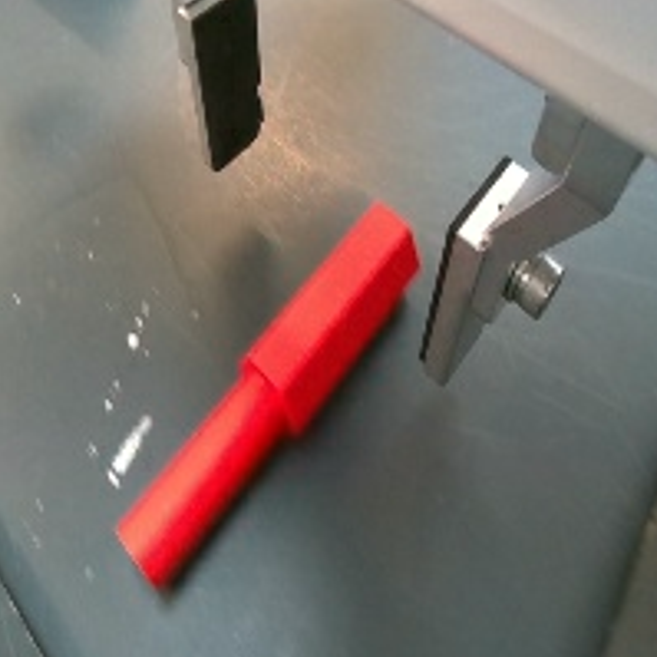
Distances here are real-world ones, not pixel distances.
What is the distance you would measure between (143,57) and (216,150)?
7.5cm

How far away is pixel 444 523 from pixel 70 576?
9.7 centimetres

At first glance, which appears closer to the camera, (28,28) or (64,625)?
(64,625)

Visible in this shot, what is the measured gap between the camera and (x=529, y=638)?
125 millimetres

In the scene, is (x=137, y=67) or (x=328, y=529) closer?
(x=328, y=529)

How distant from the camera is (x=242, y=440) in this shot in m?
0.128

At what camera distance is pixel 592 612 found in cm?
12.7

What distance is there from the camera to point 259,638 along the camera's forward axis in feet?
0.404

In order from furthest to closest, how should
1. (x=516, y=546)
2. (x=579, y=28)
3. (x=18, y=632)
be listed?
(x=516, y=546)
(x=18, y=632)
(x=579, y=28)

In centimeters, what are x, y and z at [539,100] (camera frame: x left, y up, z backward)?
(-8.2, 6.7, -20.6)

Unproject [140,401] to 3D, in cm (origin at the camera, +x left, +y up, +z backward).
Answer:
(5.6, -1.6, -15.0)

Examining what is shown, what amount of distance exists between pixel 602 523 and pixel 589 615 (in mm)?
19

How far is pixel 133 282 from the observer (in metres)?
0.168

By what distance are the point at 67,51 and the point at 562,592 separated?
9.50 inches

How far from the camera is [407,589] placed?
0.422 ft

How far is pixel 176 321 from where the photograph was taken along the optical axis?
16.1 cm

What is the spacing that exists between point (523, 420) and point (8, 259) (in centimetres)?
17.2

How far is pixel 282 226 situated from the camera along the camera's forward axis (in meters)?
0.178

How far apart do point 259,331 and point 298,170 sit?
0.180 feet

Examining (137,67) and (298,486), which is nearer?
(298,486)

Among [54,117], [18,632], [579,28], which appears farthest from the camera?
[54,117]

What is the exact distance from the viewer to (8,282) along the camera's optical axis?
16.7cm

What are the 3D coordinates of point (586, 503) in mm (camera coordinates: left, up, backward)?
(-68, -35, -139)
